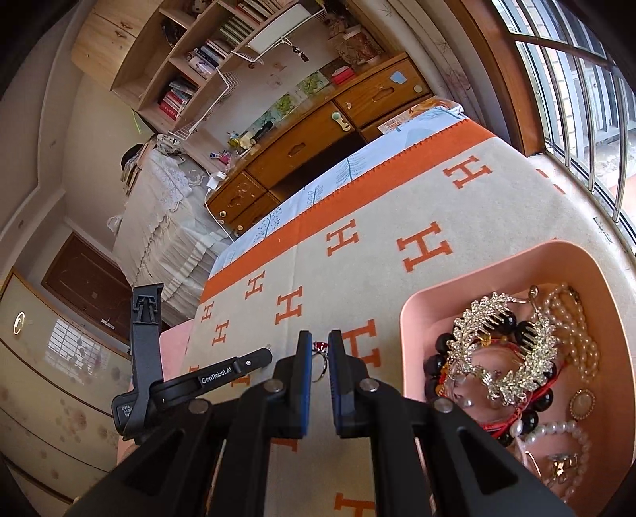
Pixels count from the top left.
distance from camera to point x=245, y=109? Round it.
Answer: Point x=245, y=109 sits 119 cm from the camera.
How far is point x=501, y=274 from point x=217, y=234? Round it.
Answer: distance from point x=501, y=274 to point x=217, y=234 is roughly 139 cm
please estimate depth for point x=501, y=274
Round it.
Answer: The camera is separated from point x=501, y=274 by 12 cm.
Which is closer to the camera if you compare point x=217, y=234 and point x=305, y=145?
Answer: Between point x=217, y=234 and point x=305, y=145, the one closer to the camera is point x=305, y=145.
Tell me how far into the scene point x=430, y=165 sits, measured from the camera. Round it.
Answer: Point x=430, y=165 appears at a camera distance of 26 cm.
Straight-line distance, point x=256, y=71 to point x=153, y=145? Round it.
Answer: Point x=256, y=71 and point x=153, y=145 are 73 cm apart.
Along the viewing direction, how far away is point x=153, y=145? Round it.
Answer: The camera's distance to point x=153, y=145 comes out to 104 cm.
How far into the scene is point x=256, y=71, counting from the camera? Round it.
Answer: Looking through the camera, point x=256, y=71 is about 99 cm away.
